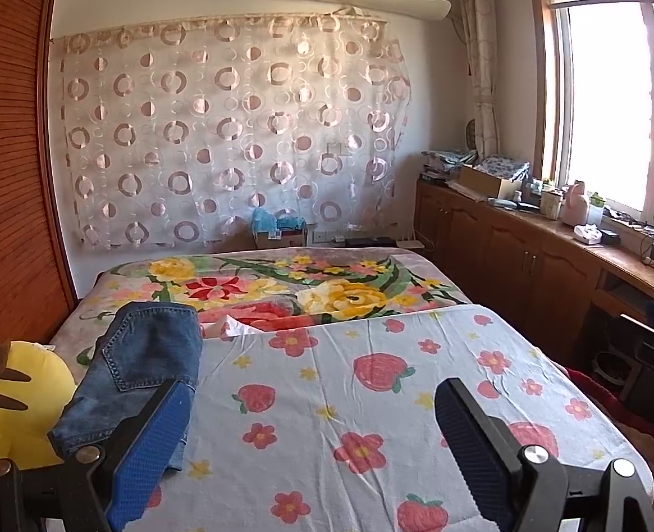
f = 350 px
depth reading for the surface at (522, 212):
154 centimeters
farther from viewpoint the surface at (329, 501) vs the surface at (461, 422):
the surface at (329, 501)
point-to-point distance the surface at (461, 422)–the surface at (259, 169):
207 centimeters
Distance (the surface at (522, 212), the surface at (297, 152)):
132 centimeters
camera-to-surface at (242, 149) distance:
194 centimeters
the surface at (297, 152) depth (from camera):
203 centimeters
